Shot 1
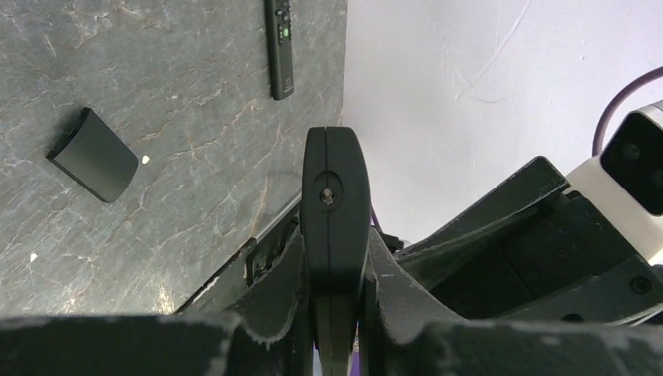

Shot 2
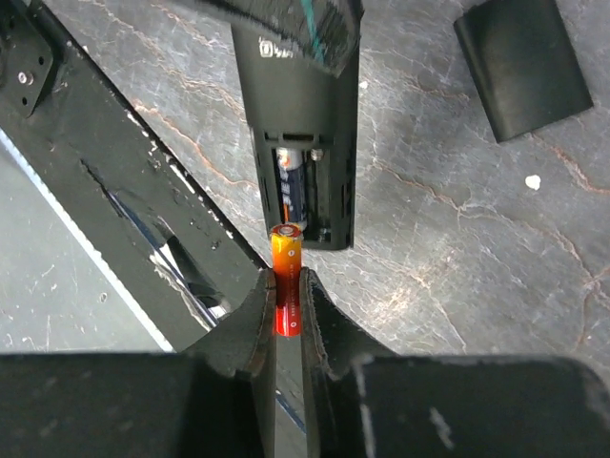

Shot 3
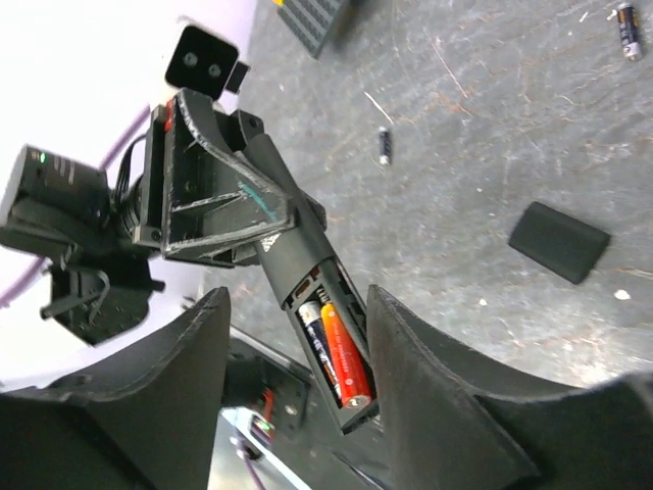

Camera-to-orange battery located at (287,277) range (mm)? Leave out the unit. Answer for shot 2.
134
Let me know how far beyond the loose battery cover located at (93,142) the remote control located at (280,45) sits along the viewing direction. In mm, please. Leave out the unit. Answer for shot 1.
194
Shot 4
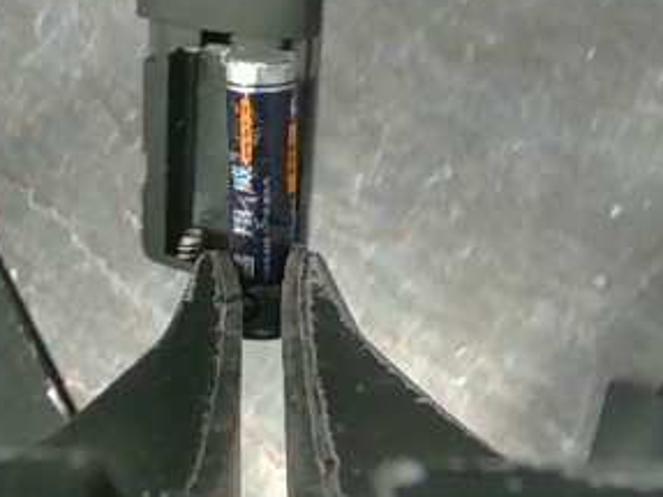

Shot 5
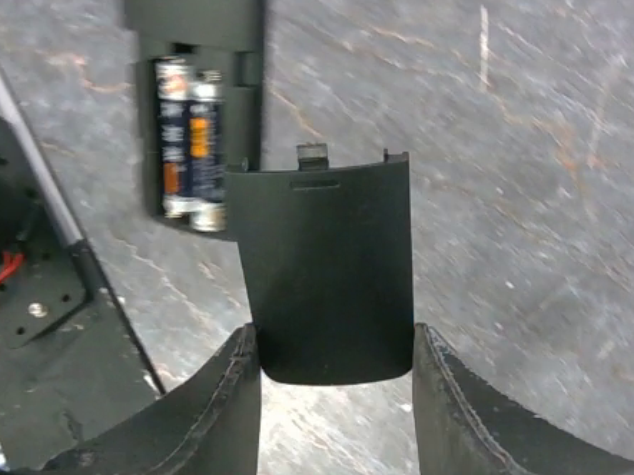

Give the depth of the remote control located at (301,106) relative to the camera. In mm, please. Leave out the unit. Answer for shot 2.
136
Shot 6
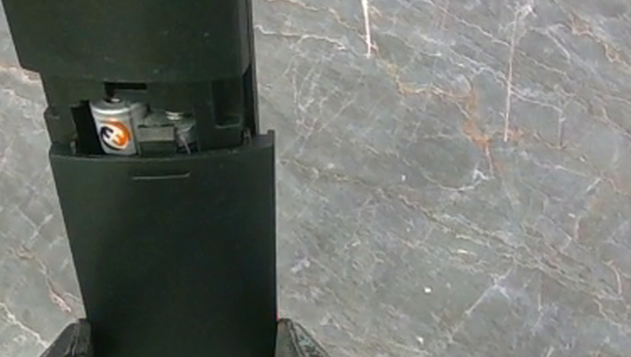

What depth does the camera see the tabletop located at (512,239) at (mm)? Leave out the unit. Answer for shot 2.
211
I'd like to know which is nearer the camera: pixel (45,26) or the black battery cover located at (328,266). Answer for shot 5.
black battery cover located at (328,266)
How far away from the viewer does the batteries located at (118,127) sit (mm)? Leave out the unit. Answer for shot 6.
120
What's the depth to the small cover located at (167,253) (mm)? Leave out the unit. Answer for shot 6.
129
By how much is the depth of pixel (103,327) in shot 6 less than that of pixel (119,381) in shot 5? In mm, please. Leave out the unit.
281
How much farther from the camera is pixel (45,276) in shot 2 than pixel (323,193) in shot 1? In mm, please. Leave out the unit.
289
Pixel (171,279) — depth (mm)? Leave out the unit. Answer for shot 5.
437
